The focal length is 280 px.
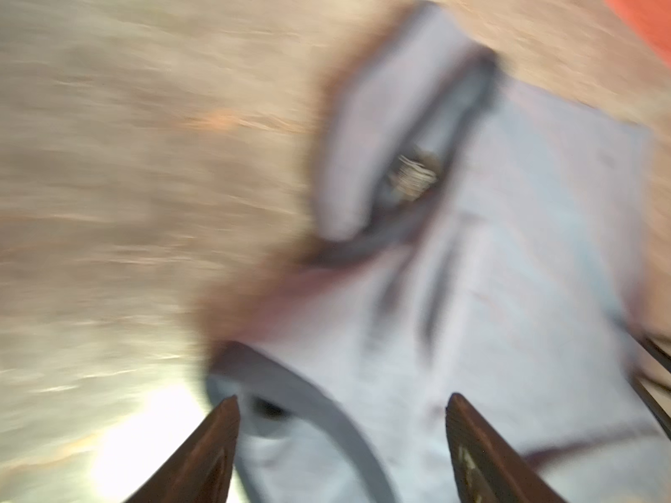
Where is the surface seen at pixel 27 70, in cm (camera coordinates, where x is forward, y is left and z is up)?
(14.8, 15.8, 8.7)

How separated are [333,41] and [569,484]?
0.467 m

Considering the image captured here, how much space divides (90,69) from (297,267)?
0.155 metres

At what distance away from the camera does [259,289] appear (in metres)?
0.187

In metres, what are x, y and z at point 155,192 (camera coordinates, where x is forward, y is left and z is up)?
(0.168, 0.105, 0.033)

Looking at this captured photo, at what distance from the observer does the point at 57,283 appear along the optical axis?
0.149 meters

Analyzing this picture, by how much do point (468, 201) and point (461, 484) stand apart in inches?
8.19

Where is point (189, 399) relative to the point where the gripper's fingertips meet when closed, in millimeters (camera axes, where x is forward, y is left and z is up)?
(75, 88, -32)

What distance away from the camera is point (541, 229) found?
29.5cm

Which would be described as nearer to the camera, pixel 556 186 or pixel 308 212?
pixel 308 212

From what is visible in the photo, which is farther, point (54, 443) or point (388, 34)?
point (388, 34)

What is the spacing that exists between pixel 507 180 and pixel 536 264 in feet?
0.291

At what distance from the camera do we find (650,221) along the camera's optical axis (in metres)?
0.410

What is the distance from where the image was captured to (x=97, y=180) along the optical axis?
158mm

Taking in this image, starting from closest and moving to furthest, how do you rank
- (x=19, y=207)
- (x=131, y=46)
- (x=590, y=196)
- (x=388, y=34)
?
(x=19, y=207), (x=131, y=46), (x=388, y=34), (x=590, y=196)

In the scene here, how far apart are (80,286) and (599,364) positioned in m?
0.498

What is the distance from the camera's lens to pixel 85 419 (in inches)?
5.97

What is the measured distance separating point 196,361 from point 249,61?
18.5cm

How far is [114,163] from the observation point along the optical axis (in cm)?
16.1

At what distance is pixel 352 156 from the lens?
0.692 ft

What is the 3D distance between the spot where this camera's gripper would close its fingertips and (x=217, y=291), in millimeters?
116

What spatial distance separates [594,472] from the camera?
31.8 centimetres

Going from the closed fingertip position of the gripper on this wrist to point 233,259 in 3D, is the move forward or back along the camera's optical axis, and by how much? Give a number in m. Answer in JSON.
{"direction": "forward", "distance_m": 0.088}

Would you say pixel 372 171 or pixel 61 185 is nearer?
pixel 61 185

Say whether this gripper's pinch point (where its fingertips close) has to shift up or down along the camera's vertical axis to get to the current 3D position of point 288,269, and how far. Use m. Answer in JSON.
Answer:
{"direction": "up", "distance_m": 0.039}

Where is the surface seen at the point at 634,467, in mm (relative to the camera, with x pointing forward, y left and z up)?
(358, -390, -263)

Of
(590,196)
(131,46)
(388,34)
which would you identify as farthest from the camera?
(590,196)
